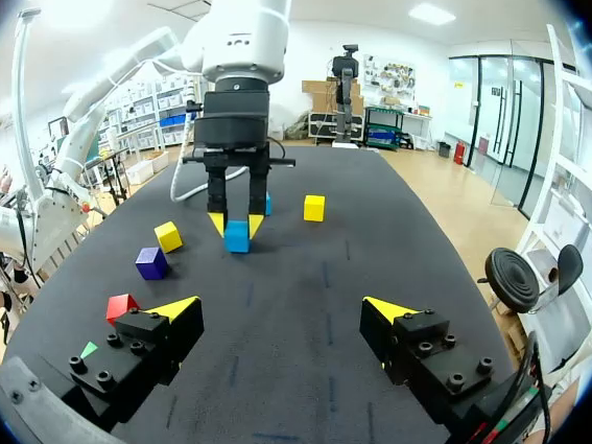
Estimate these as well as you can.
[request] From the viewpoint of this shot, is the held blue cube at [238, 236] under 0.5 m away? (Y/N)
[reply] Y
[request] Quick one: depth of the spot at pixel [132, 340] in m?
[reply] Roughly 0.05 m
[request] Say the depth of the spot at pixel [439, 168]. Answer in m.
[reply] Roughly 2.98 m
